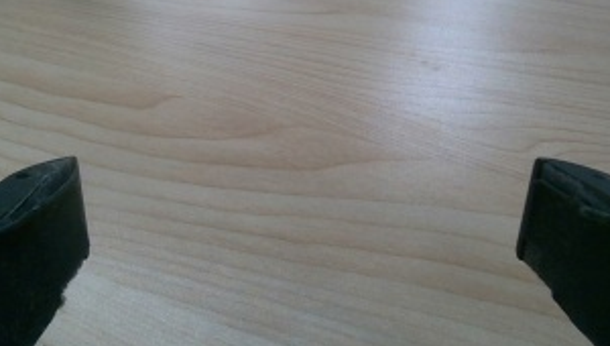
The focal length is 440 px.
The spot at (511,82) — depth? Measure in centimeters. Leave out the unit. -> 20.9
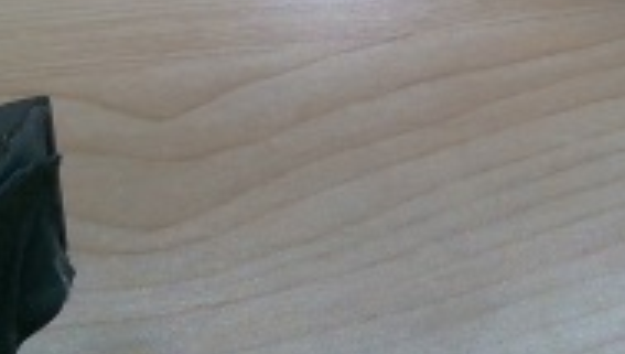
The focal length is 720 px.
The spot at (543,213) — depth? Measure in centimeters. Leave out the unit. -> 13.4
